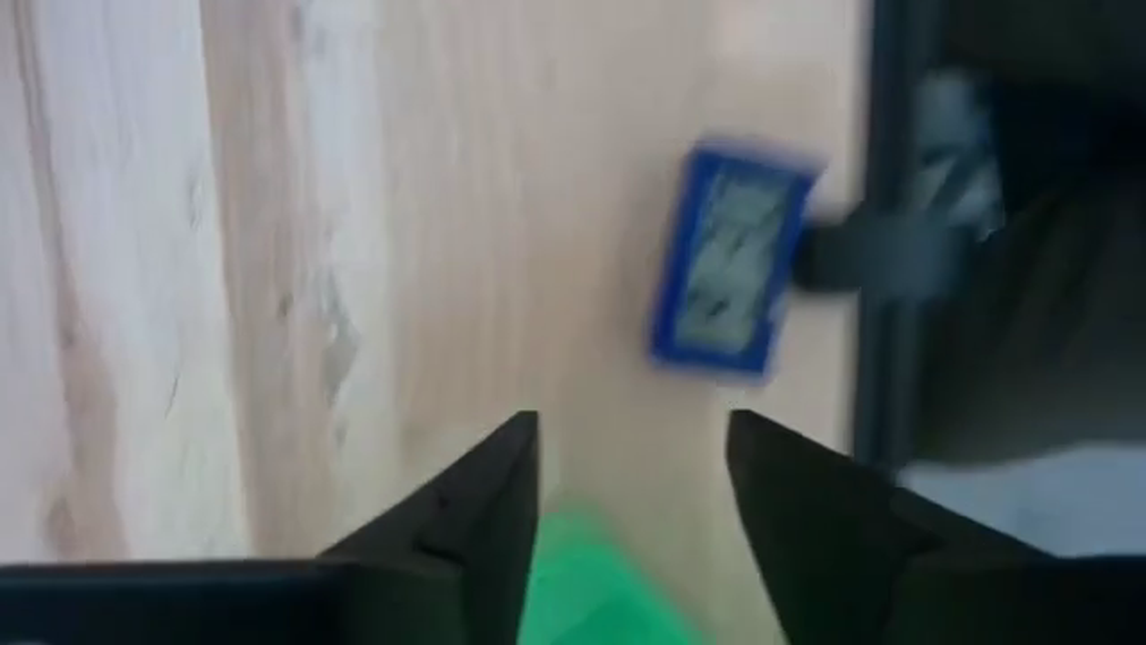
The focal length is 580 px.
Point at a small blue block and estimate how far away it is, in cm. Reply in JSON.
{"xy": [745, 190], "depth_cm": 16.7}
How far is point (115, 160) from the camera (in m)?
0.16
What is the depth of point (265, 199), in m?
0.17
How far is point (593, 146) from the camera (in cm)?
16.8
